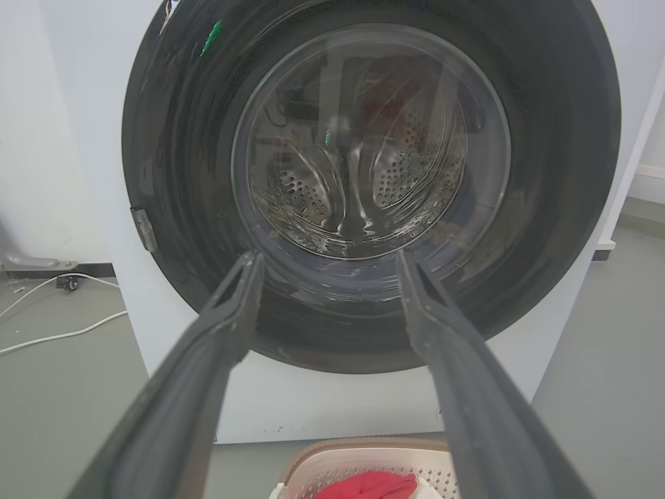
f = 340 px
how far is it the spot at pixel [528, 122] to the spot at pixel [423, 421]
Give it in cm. 48.9 cm.
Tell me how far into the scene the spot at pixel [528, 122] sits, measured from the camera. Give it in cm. 32.6 cm.
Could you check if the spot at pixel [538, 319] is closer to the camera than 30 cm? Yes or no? No.
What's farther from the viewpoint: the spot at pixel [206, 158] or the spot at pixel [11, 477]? The spot at pixel [11, 477].
